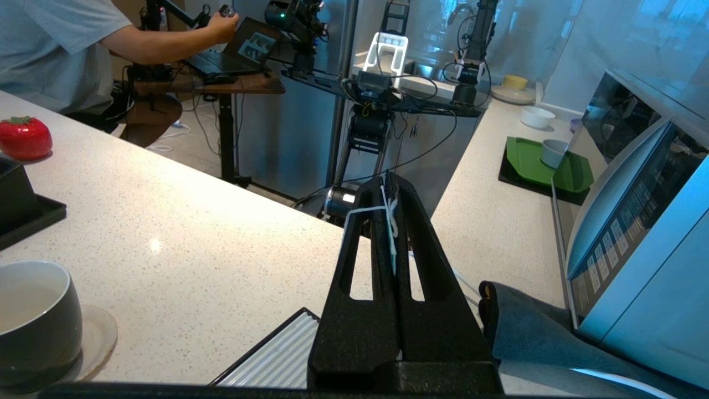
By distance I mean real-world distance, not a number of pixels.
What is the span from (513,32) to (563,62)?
55.0cm

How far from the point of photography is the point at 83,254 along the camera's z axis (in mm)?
473

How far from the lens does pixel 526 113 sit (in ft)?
4.015

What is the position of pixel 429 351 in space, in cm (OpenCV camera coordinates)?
(1.4, 2.9, 6.9)

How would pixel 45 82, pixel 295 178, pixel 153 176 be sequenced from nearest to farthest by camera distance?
pixel 153 176
pixel 45 82
pixel 295 178

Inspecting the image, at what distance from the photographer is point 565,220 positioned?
65.5cm

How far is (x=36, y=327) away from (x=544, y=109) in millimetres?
1546

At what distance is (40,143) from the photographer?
0.629 meters

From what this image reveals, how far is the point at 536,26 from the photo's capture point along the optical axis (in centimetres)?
173.9

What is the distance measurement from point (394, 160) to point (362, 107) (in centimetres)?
34.3

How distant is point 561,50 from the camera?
1341 mm

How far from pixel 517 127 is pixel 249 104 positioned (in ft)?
4.270

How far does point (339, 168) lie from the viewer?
138.9 cm

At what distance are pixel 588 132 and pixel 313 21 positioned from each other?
3.385 feet

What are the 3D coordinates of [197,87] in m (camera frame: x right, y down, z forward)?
(-0.548, -0.390, 1.231)

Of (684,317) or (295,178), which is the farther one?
(295,178)

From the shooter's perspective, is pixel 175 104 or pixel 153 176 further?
pixel 175 104

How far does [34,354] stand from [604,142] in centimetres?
79.4

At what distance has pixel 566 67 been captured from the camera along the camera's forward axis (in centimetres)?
132.3

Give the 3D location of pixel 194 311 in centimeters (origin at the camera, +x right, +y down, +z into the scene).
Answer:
(-19.2, 13.2, 42.2)

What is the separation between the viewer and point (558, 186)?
756 millimetres

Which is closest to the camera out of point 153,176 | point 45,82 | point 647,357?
point 647,357

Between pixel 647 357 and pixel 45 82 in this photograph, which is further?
pixel 45 82
